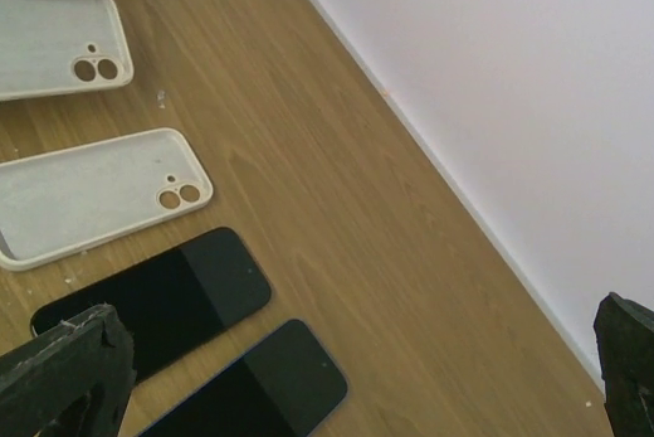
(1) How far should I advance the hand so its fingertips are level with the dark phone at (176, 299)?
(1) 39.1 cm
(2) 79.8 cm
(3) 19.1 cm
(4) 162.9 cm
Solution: 3
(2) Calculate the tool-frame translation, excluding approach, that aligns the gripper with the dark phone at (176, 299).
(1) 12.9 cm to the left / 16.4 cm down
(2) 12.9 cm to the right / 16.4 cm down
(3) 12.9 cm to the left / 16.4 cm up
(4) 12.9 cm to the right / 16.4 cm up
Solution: 1
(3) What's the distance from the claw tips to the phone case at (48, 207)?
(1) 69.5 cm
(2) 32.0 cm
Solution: 2
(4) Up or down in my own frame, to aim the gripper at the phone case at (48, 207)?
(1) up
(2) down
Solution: 2
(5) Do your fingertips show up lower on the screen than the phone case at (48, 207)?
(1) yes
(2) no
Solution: 1
